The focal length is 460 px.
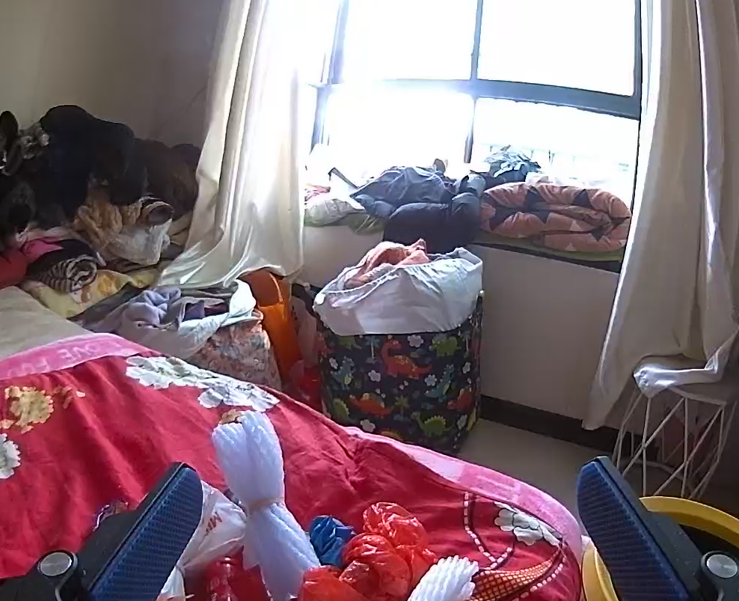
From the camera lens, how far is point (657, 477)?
122.1cm

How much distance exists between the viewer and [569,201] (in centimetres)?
146.1

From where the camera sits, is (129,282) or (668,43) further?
(129,282)

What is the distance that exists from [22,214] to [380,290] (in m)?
1.30

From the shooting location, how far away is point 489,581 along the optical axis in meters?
0.30

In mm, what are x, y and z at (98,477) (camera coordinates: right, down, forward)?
(-257, 159, 355)

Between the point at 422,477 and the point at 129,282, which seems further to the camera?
the point at 129,282

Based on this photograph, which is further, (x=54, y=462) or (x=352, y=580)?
(x=54, y=462)

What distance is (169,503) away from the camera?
0.288 ft

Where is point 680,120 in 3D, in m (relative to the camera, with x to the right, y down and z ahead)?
(0.905, -0.558, 1.063)

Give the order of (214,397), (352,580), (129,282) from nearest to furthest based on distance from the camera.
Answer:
1. (352,580)
2. (214,397)
3. (129,282)

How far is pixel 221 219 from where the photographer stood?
69.38 inches

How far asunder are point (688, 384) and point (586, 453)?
0.53 m

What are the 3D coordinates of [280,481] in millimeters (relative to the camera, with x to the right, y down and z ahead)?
(-65, 127, 306)

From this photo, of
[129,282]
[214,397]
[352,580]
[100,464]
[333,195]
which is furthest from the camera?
[333,195]

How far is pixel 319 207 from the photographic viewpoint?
1899mm

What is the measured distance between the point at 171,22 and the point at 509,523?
2954mm

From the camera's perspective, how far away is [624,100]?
72.55 inches

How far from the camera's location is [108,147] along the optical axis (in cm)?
147.5

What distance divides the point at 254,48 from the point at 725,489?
2.44 metres

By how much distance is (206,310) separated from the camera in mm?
1459

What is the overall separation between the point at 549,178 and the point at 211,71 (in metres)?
1.50

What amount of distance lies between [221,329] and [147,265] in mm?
510
